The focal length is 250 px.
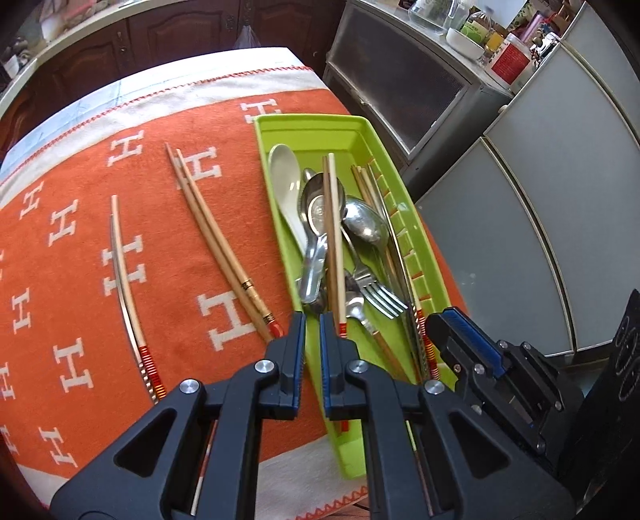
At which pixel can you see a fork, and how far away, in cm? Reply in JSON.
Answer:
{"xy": [376, 288], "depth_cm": 20.3}

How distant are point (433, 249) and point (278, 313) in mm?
176

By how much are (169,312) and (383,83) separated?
31.11 inches

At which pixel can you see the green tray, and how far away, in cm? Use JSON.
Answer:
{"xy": [308, 119], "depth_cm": 21.8}

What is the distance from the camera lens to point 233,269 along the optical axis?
18.6cm

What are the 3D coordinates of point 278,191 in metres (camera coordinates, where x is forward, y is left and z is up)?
(0.206, 0.030, 0.052)

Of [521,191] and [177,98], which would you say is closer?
[177,98]

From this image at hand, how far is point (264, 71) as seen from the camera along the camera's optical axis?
1.013ft

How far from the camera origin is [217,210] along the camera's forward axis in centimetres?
20.7

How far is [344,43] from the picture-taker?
26.02 inches

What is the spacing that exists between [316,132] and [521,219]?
0.481m

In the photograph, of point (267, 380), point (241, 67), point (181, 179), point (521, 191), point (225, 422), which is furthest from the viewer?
point (521, 191)

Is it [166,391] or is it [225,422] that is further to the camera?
[166,391]

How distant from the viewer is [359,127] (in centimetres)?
24.0

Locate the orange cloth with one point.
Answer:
(60, 280)

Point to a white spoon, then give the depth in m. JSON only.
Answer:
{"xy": [286, 187], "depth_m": 0.215}

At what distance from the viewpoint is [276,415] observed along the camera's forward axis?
0.067m

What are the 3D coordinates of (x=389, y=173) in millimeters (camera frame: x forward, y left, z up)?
(215, -71, 73)

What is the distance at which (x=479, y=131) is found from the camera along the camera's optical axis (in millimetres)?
469

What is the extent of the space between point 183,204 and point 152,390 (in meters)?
0.164

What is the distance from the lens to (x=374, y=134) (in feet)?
0.735
